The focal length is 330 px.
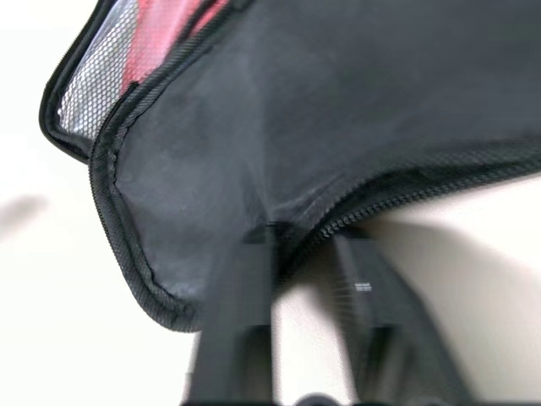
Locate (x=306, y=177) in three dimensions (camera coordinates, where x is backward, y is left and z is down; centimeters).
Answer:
(-9.8, -1.2, -0.7)

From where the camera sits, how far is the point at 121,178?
0.142 metres

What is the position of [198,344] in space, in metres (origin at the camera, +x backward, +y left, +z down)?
(-0.060, 0.012, 0.026)

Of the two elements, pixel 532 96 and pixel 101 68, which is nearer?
pixel 532 96

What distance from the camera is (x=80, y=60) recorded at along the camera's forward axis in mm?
191

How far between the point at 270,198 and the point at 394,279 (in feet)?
0.147

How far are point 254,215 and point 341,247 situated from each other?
0.036 m

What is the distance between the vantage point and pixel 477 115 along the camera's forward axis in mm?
93

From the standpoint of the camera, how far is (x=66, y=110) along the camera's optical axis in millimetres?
184

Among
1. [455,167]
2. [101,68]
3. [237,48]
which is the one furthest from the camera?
[101,68]

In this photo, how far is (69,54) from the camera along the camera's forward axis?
203mm

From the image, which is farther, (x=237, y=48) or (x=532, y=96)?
(x=237, y=48)

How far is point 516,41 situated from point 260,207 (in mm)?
90

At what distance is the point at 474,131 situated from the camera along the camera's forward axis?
9.1 cm

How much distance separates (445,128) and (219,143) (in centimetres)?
7.7

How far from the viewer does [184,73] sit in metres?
0.144

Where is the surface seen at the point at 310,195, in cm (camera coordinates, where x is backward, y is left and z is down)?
(-9.4, -1.3, -0.2)

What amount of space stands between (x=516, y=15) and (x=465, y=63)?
2.1 centimetres

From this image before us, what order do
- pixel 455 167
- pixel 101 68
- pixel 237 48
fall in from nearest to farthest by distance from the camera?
pixel 455 167 → pixel 237 48 → pixel 101 68

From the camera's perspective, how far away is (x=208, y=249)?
0.116m

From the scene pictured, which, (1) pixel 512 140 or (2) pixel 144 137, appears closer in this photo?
(1) pixel 512 140

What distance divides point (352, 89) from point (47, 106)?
0.182 m

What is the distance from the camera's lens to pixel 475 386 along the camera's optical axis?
0.087 meters
